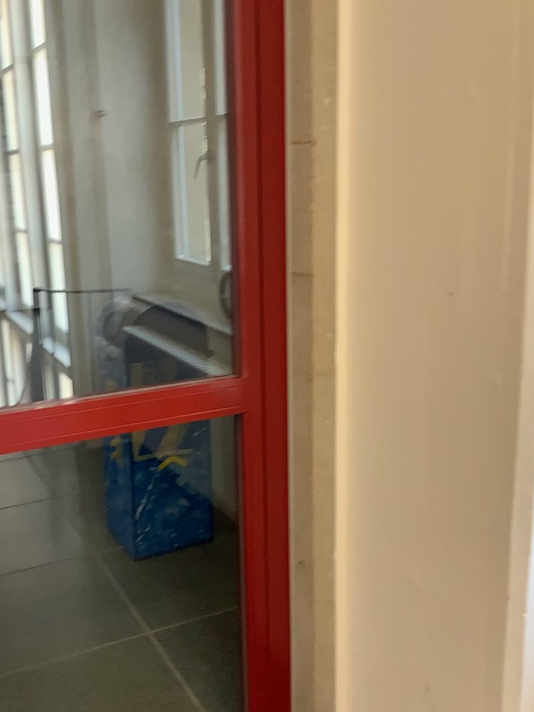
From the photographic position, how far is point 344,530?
2.09 metres

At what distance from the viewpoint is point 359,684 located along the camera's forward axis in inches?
84.9

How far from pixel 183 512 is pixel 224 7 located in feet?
6.96

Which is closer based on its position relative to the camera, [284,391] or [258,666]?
[284,391]

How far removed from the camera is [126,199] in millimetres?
4278

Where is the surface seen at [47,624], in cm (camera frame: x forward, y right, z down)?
(286, -79, 97)

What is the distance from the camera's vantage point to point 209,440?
3472mm

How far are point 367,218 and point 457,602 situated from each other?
89 cm

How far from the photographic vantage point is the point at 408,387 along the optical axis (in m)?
1.85

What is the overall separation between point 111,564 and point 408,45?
95.0 inches

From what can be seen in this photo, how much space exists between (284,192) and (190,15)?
216 centimetres

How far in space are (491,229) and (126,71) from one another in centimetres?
307

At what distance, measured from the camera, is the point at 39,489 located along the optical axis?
4042 mm

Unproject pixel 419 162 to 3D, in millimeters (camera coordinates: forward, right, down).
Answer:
(1711, 325, -413)

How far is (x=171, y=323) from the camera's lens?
327 cm

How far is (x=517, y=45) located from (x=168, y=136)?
289 centimetres

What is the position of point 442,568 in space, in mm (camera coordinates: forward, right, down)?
(1831, 396, 480)

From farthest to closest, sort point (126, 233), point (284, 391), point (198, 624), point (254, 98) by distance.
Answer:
point (126, 233) → point (198, 624) → point (284, 391) → point (254, 98)

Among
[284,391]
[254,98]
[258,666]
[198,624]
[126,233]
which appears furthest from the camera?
[126,233]

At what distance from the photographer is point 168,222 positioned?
13.9ft

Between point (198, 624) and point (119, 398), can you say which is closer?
point (119, 398)

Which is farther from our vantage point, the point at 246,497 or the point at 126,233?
the point at 126,233

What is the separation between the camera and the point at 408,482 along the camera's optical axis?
6.22 feet
